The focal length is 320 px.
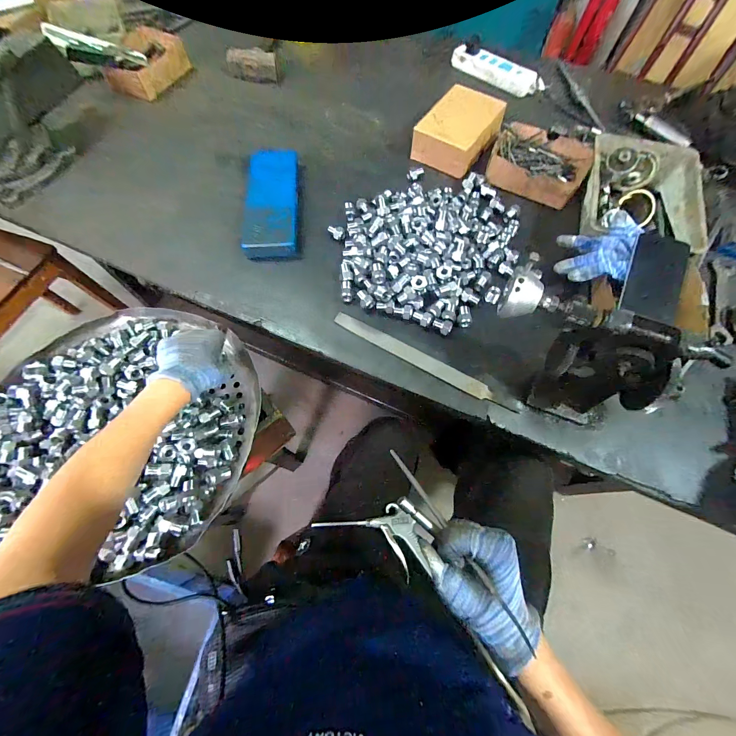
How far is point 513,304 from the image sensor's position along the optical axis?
0.324m

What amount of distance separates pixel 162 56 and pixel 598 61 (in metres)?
2.008

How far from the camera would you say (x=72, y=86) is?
63.5 centimetres

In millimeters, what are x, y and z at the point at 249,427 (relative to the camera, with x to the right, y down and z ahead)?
(-177, 89, 477)

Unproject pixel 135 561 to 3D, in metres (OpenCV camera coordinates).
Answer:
(-0.294, 0.245, 0.405)

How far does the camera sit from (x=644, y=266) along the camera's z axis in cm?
54.3

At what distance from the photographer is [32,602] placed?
204mm

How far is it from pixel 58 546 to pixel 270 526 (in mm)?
698

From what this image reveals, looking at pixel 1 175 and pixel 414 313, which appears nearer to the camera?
pixel 414 313

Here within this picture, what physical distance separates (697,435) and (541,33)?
2.343 metres

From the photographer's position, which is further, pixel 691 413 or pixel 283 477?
pixel 283 477

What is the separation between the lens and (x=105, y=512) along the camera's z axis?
0.295 m

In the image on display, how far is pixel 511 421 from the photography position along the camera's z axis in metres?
0.452

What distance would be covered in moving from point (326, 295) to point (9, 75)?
0.677 m

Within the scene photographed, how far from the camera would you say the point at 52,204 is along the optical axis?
63.7 cm

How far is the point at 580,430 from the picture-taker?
17.58 inches

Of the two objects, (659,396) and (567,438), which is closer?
(659,396)

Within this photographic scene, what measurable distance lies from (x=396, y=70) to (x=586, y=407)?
90.0 centimetres

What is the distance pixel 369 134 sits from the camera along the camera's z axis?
713 millimetres

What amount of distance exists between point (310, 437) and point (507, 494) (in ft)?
2.107

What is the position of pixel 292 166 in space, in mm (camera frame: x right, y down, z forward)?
(-145, -387, 615)

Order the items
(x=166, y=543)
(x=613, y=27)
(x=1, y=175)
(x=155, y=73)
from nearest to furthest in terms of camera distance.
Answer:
(x=166, y=543)
(x=1, y=175)
(x=155, y=73)
(x=613, y=27)

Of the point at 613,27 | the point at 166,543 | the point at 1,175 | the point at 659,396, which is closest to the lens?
the point at 659,396
